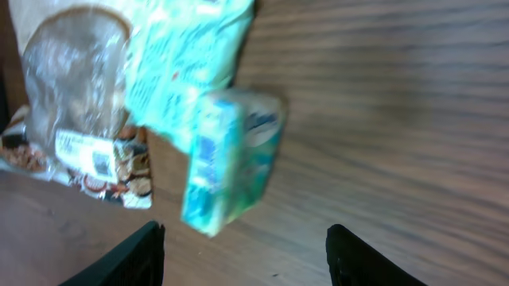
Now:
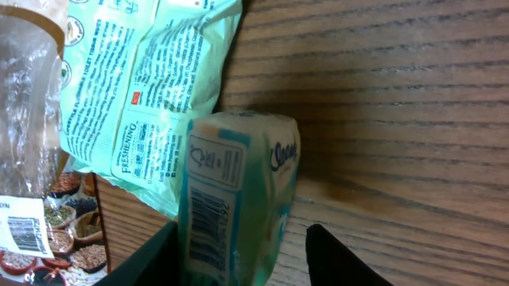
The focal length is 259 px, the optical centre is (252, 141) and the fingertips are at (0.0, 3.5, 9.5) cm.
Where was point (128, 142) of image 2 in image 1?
[168, 105]
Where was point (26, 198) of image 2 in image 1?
[102, 140]
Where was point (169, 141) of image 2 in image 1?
[195, 106]
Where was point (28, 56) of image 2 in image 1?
[105, 43]
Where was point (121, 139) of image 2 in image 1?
[164, 103]
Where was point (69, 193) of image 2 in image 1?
[128, 139]
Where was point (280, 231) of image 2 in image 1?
[262, 175]
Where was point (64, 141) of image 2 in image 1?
[128, 103]
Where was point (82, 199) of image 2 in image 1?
[136, 145]
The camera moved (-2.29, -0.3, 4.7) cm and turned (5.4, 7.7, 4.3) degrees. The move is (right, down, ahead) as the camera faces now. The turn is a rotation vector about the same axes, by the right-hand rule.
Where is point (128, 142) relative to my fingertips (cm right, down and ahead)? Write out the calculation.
In image 1: (168, 105)
Lens distortion: small
With the camera's turn undone = (168, 105) rotated by (-5.4, -7.7, -4.3) degrees = (127, 136)
Shift in y = 136 − 142 = -6 px, too small to triangulate
Estimated depth ≈ 10.2 cm
Right of the camera = (x − centre x) × depth / focal length = (128 − 252) × 10.2 / 259 = -4.9 cm
Down from the camera = (y − centre y) × depth / focal length = (142 − 141) × 10.2 / 259 = 0.0 cm
From the fingertips = (right, down, depth) − fingertips = (-4.9, 0.0, 10.2) − (0.0, 3.5, 9.5) = (-4.9, -3.5, 0.7) cm
Between the fingers? no
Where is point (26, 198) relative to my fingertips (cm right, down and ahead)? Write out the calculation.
In image 1: (102, 140)
Lens distortion: small
With the camera's turn undone = (102, 140) rotated by (-5.4, -7.7, -4.3) degrees = (51, 179)
Shift in x = 51 − 26 = 25 px
Pixels from centre = 51 − 252 = -201 px
Depth = (focal length × move right − pixels from centre × move ahead) / shift = (259 × (-2.29) − (-201) × 4.7) / 25 = (-593.11 − (-944.7)) / 25 = 351.59 / 25 = 14.1 cm
Right of the camera ≈ -12.5 cm
Down from the camera ≈ 3.1 cm
From the fingertips = (right, down, depth) − fingertips = (-12.5, 3.1, 14.1) − (0.0, 3.5, 9.5) = (-12.5, -0.4, 4.6) cm
Between the fingers? no
